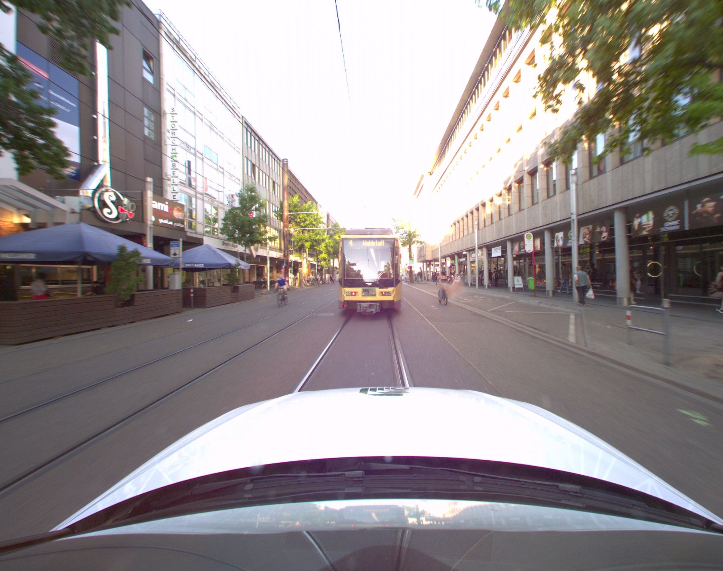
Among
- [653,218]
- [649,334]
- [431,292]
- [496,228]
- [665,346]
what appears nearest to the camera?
[665,346]

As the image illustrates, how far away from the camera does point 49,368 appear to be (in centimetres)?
572

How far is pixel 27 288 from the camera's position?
493 inches

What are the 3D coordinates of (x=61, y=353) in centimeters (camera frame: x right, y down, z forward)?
(-623, 138, 681)

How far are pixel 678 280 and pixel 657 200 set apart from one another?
450 centimetres

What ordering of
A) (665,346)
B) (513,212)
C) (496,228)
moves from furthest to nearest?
(496,228)
(513,212)
(665,346)

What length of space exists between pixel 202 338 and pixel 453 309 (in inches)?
386

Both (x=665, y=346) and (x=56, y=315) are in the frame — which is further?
(x=56, y=315)

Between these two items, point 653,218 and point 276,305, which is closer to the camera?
point 653,218

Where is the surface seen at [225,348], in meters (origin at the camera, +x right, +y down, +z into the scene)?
(-2.97, 1.36, 6.94)

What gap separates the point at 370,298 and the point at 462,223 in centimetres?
2660

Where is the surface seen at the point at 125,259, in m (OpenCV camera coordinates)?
(-7.60, -0.86, 10.30)

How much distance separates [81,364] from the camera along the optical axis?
19.2 ft

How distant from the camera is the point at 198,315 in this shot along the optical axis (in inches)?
507

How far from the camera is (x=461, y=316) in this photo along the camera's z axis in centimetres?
1090

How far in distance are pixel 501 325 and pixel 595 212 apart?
25.8 ft

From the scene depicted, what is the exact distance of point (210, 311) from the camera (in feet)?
46.2

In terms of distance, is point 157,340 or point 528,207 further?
point 528,207

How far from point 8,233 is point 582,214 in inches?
901

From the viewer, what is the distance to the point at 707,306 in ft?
33.9

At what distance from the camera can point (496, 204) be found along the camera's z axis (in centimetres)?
2289

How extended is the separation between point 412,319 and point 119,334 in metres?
8.55

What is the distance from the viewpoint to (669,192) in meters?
8.86
